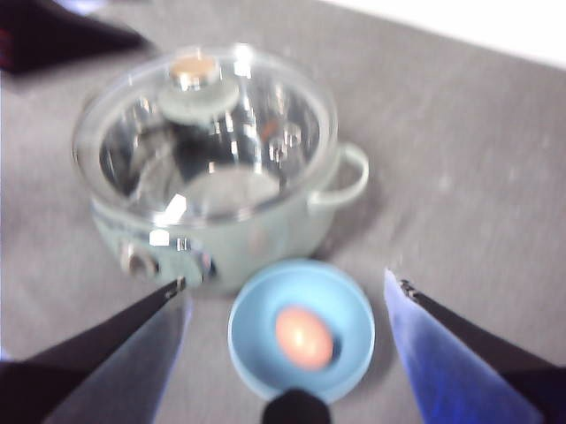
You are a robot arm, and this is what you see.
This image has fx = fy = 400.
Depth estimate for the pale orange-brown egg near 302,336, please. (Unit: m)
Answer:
0.343 meters.
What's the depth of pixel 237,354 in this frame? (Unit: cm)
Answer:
32.0 centimeters.
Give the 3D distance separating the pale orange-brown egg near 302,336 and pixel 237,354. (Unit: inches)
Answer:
2.3 inches.
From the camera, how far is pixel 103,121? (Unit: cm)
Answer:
37.9 centimeters.
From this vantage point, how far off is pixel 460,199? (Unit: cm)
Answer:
48.6 centimeters.
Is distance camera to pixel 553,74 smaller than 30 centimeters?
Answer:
Nope.
